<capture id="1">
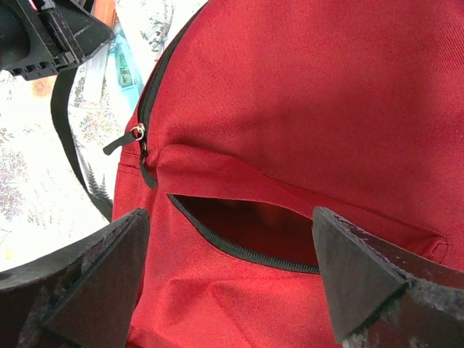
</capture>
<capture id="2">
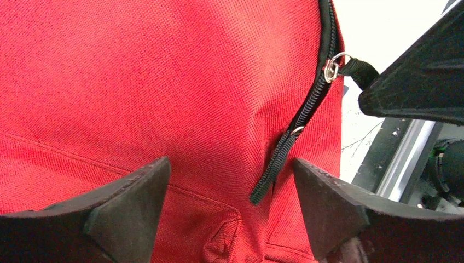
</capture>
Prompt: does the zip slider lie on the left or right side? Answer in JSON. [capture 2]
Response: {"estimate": "right"}

